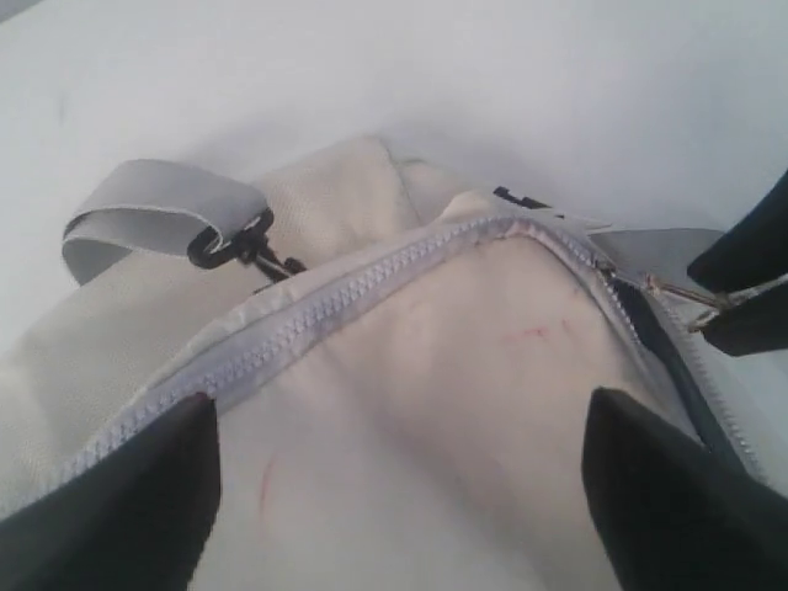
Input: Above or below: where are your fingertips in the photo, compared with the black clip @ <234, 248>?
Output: below
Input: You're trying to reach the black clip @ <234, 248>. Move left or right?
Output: left
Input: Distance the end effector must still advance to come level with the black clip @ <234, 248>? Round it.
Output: roughly 15 cm
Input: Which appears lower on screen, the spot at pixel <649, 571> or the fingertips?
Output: the spot at pixel <649, 571>
